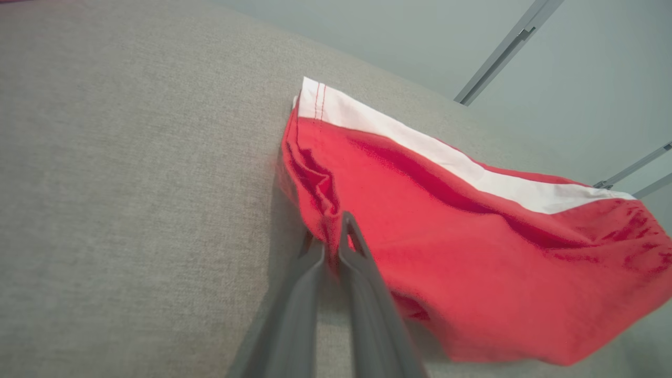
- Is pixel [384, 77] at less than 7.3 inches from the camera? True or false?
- false
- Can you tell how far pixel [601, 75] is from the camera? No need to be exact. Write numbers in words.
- twenty-seven inches
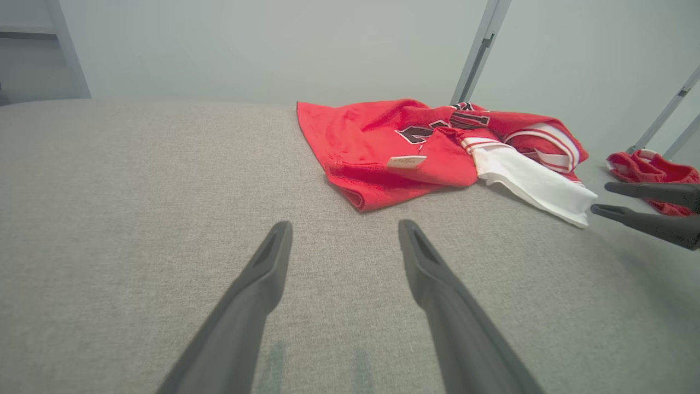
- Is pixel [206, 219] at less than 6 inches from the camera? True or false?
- false
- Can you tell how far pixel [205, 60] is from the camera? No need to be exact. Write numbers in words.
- twenty-four inches
